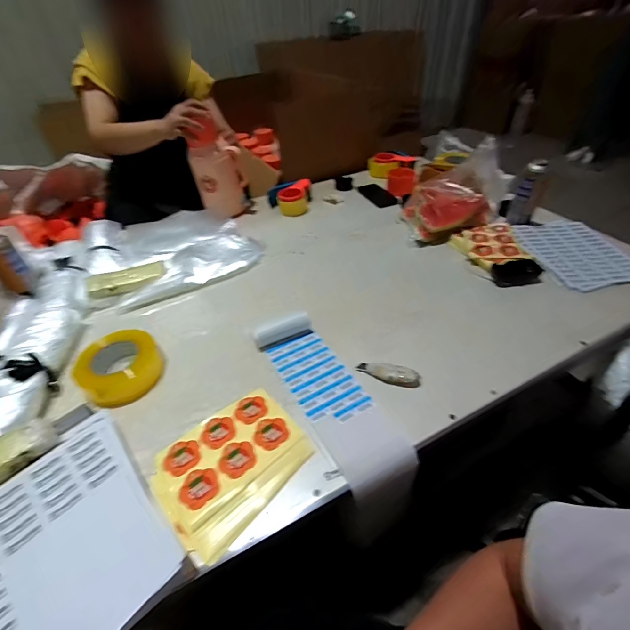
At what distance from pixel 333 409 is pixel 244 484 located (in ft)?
0.566

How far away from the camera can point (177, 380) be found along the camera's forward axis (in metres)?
0.603

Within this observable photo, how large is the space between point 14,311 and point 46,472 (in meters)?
0.398

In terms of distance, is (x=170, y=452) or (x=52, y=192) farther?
(x=52, y=192)

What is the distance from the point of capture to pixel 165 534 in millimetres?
416

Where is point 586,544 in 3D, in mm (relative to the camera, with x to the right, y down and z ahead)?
(203, 172, 250)

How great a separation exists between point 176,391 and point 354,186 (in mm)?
922

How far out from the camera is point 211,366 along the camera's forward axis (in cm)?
62.1

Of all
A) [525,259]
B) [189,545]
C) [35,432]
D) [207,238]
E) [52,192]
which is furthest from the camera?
[52,192]

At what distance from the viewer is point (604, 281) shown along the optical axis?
0.758 meters

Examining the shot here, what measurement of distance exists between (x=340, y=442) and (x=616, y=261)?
80.1 cm

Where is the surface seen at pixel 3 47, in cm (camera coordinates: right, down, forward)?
(-161.9, -139.1, 173.5)

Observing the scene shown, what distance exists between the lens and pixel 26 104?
1.918 meters

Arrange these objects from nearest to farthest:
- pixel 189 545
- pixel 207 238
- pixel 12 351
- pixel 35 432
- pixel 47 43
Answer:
pixel 189 545 < pixel 35 432 < pixel 12 351 < pixel 207 238 < pixel 47 43

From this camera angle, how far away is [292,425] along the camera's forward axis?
520mm

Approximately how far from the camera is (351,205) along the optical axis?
1.083 metres

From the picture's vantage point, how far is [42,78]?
187.5 cm

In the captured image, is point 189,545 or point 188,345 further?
point 188,345

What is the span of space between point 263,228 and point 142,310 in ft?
1.424

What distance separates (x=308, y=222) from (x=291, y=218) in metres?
0.060

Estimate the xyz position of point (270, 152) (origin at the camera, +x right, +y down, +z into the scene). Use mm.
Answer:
(-196, -721, 1484)

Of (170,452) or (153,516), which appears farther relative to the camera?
(170,452)

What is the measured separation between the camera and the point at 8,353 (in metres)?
0.601
